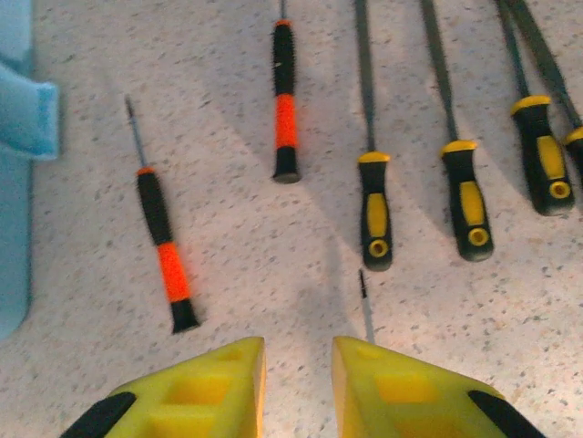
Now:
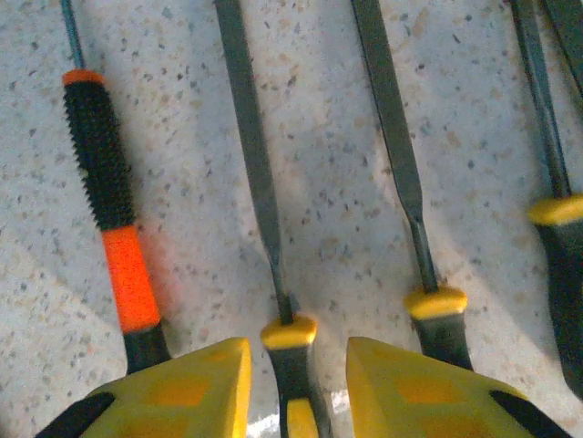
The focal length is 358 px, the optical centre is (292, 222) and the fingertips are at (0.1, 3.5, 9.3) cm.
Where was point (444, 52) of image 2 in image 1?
[466, 35]
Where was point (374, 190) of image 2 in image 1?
[426, 96]
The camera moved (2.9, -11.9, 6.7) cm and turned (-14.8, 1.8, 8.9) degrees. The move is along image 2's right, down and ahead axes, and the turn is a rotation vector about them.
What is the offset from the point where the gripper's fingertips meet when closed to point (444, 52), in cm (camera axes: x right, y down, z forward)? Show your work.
Same point in image 1: (466, 35)
Lens distortion: small
With the camera's turn undone = (466, 35) rotated by (14.8, -1.8, -8.9) degrees = (442, -131)
Disparity in y = -131 - 52 = -183 px
Pixels from centre = -131 - 222 = -353 px
Depth = (focal length * move down - pixels from centre * move ahead) / disparity = (358 * (-11.9) - (-353) * 6.7) / (-183) = (-4260.2 - (-2365.1)) / (-183) = -1895.1 / (-183) = 10.4 cm
Right of the camera = (x - centre x) * depth / focal length = (444 - 292) * 10.4 / 358 = 4.4 cm
Down from the camera = (y - centre y) * depth / focal length = (52 - 222) * 10.4 / 358 = -4.9 cm
From the fingertips = (right, down, depth) - fingertips = (4.4, -4.9, 10.4) - (0.1, 3.5, 9.3) = (4.3, -8.4, 1.1) cm
Between the fingers? no
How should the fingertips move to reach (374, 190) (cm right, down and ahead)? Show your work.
Same point in image 1: (426, 96)
Lens distortion: small
With the camera's turn undone = (426, 96) rotated by (14.8, -1.8, -8.9) degrees = (400, -41)
Disparity in y = -41 - 190 = -231 px
Pixels from centre = -41 - 222 = -263 px
Depth = (focal length * move down - pixels from centre * move ahead) / disparity = (358 * (-11.9) - (-263) * 6.7) / (-231) = (-4260.2 - (-1762.1)) / (-231) = -2498.1 / (-231) = 10.8 cm
Right of the camera = (x - centre x) * depth / focal length = (374 - 292) * 10.8 / 358 = 2.5 cm
Down from the camera = (y - centre y) * depth / focal length = (190 - 222) * 10.8 / 358 = -1.0 cm
From the fingertips = (right, down, depth) - fingertips = (2.5, -1.0, 10.8) - (0.1, 3.5, 9.3) = (2.4, -4.5, 1.5) cm
Between the fingers? no
